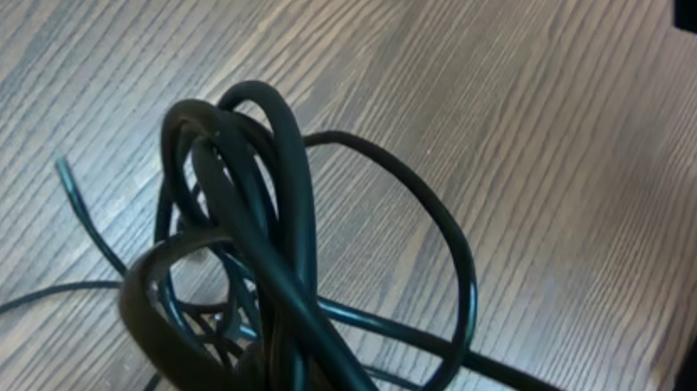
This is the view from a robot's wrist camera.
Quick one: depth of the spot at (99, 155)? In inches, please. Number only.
12.3

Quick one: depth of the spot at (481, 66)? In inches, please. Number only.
15.6

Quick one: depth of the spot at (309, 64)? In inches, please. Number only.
14.2

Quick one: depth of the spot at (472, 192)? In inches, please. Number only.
14.8

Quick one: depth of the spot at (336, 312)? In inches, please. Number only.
13.1

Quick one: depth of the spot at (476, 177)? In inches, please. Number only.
14.9

